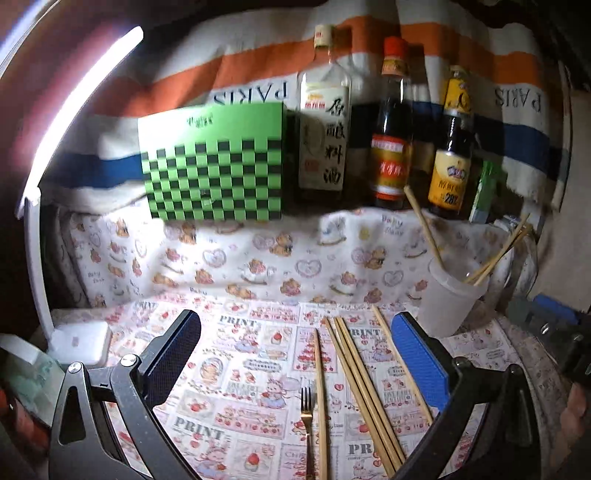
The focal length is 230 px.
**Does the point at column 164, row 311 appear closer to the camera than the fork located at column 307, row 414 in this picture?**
Nope.

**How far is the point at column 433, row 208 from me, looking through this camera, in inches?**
It's roughly 11.9 inches from the lens.

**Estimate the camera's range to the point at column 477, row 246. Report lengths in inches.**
The camera is 11.3 inches from the point at column 477, row 246.

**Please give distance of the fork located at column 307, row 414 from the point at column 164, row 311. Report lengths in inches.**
Roughly 10.2 inches.

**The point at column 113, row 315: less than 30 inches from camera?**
Yep.

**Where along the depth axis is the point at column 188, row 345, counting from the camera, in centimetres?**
It's 8.8 centimetres away.

